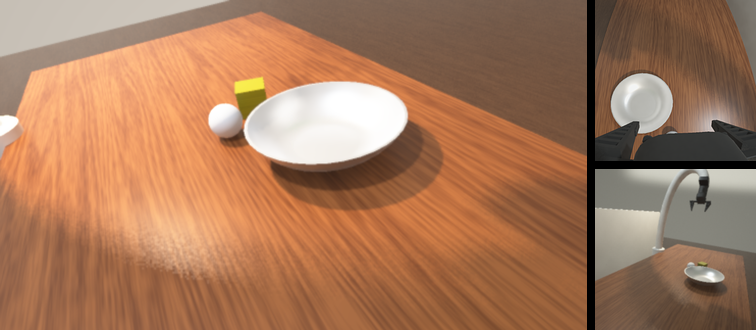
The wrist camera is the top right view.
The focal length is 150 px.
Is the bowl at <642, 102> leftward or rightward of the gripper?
left
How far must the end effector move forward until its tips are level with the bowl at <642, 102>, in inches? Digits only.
12.5
